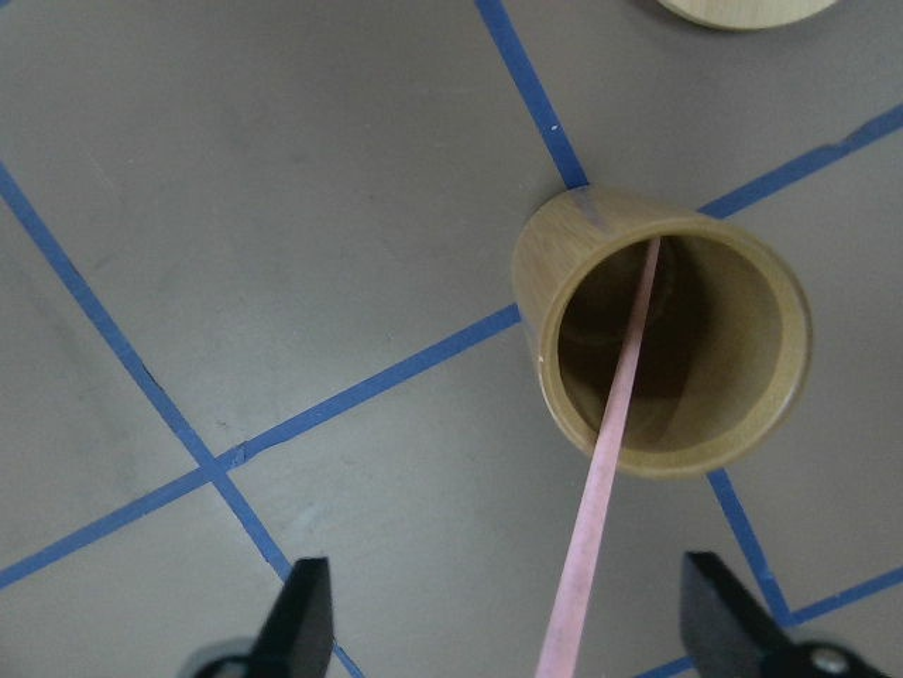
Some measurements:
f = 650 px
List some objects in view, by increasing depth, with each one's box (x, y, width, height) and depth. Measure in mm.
- pink stick: [535, 239, 125, 439]; 158 mm
- round wooden object: [512, 186, 299, 291]; 238 mm

